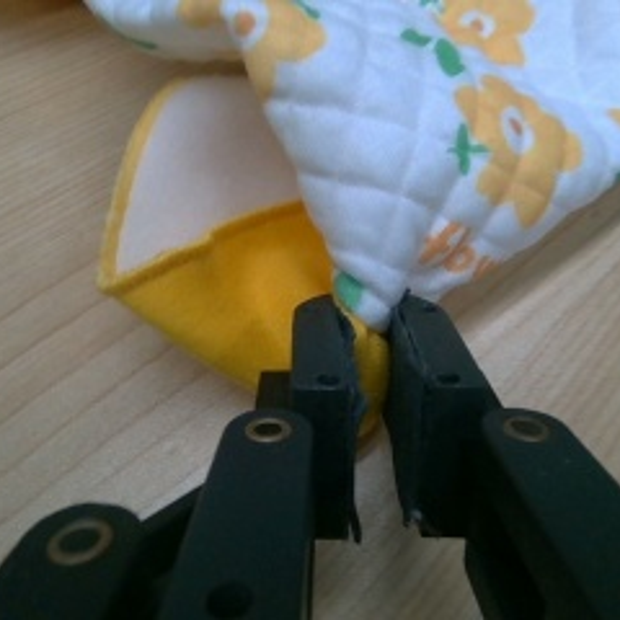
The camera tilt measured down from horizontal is 64 degrees.
